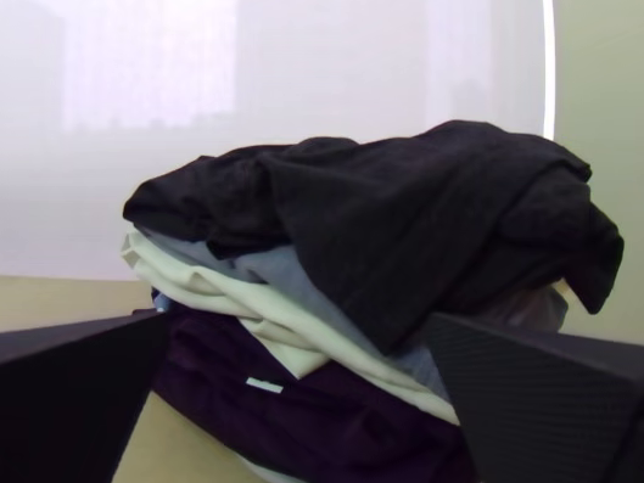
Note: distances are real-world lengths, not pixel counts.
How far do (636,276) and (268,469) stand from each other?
643 mm

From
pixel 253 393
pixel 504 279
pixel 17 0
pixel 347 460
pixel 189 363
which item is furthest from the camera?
pixel 17 0

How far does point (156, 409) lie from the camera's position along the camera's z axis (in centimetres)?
28.5

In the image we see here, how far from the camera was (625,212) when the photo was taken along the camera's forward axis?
57.1 centimetres

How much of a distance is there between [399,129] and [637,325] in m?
0.53

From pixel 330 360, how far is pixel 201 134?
0.49 m

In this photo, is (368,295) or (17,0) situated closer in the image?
(368,295)

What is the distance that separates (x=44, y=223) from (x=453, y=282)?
685 mm

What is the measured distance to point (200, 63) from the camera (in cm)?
58.1

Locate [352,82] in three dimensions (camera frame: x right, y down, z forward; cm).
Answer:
(5.0, -25.0, 62.5)

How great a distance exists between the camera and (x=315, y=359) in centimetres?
22.2

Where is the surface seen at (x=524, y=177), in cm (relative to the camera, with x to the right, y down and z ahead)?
(8.6, -2.6, 16.1)

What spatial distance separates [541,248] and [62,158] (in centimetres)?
68.0

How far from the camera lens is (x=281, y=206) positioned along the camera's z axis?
0.695 ft

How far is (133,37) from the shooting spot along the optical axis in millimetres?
551

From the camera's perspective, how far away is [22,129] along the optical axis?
55.4 cm

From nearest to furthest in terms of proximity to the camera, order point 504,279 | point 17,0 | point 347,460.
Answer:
1. point 504,279
2. point 347,460
3. point 17,0

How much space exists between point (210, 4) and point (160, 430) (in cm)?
58.7

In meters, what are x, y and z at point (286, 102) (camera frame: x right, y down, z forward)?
(-0.053, -0.213, 0.618)

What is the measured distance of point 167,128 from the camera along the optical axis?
59.8 cm

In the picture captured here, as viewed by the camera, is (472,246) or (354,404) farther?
(354,404)

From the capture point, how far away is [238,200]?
0.839 feet

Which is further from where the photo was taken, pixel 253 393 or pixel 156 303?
pixel 156 303
